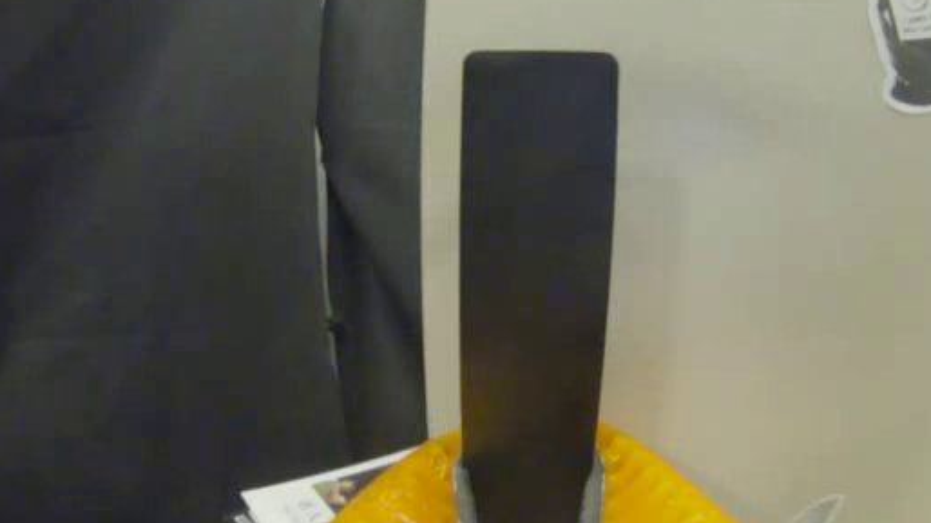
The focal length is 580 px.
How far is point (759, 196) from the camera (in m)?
0.14
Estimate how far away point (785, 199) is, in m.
0.14
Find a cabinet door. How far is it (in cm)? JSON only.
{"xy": [808, 85], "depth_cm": 13.2}
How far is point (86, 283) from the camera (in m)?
0.57
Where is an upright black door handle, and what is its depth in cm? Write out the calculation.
Location: (535, 266)
Edge pixels: (458, 310), (607, 314)
Size in pixels = √((607 − 458)² + (314 − 310)²) = 149 px
True size ≈ 3.0 cm
Distance from the camera = focal length × true size ÷ size in pixels = 580 × 3.0 ÷ 149 = 11.7 cm
